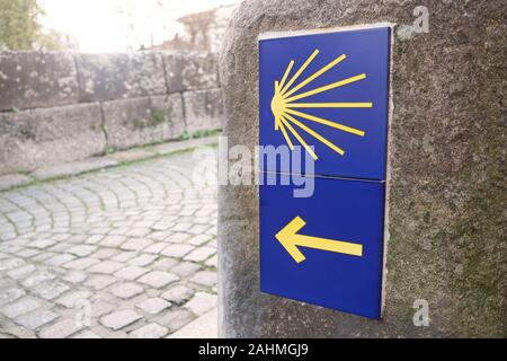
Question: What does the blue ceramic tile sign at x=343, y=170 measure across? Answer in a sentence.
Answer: For the blue ceramic tile sign at x=343, y=170, the width is 0.130 meters.

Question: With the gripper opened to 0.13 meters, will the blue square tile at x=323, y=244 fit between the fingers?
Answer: Nope.

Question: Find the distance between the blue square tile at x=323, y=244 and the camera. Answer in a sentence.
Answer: The camera sees the blue square tile at x=323, y=244 at a depth of 0.790 meters.

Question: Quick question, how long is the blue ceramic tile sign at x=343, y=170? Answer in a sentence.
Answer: Physically, the blue ceramic tile sign at x=343, y=170 is about 0.294 meters in length.

